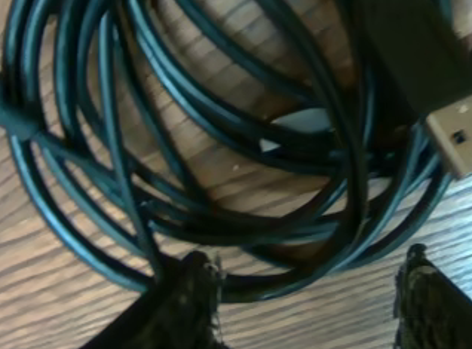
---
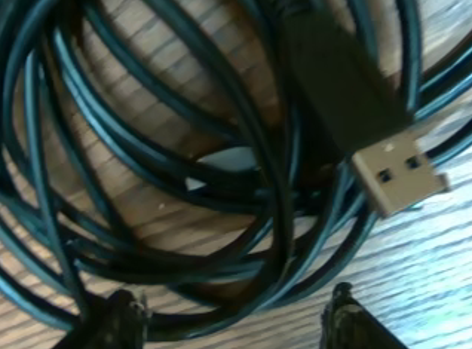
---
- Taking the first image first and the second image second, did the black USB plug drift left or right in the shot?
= left
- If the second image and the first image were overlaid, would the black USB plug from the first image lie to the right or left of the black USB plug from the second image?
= right
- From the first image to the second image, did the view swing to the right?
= yes
